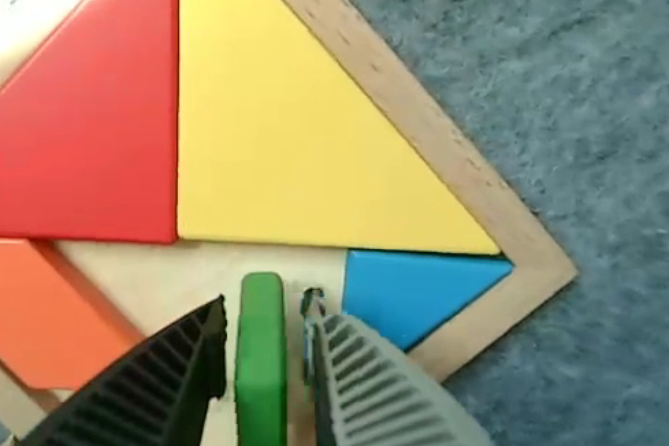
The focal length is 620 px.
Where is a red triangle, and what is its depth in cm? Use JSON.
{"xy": [71, 130], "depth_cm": 13.0}
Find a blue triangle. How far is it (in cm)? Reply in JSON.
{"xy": [420, 289], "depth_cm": 13.2}
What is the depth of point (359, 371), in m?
0.103
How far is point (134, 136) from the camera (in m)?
0.129
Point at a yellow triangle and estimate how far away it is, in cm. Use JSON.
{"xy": [290, 130], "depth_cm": 12.7}
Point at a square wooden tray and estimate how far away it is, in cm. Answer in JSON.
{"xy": [530, 268], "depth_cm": 13.0}
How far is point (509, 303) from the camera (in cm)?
13.1
